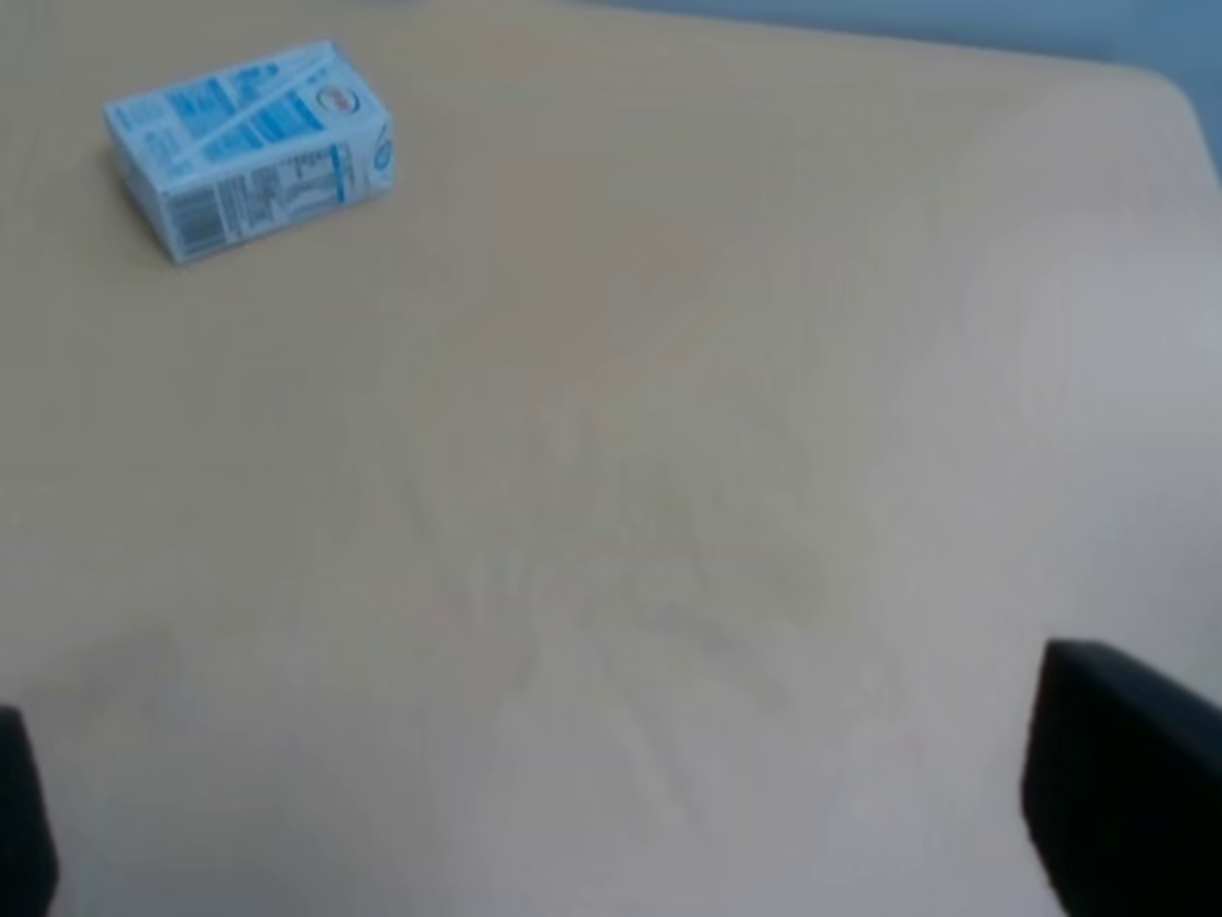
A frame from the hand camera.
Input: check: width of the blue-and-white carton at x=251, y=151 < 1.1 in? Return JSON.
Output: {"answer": false}
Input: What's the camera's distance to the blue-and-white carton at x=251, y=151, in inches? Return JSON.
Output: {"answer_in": 18.9}
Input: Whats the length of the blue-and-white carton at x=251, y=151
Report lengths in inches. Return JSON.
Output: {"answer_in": 4.4}
